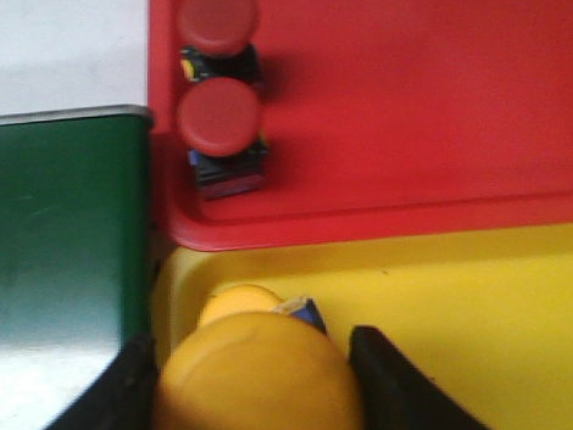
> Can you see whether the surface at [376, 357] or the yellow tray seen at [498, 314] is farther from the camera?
The yellow tray seen at [498, 314]
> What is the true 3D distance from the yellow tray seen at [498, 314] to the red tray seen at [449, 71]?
14.2cm
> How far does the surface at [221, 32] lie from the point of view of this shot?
28.1cm
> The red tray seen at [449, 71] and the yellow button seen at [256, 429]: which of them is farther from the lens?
The red tray
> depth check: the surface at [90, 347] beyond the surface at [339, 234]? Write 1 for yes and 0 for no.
0
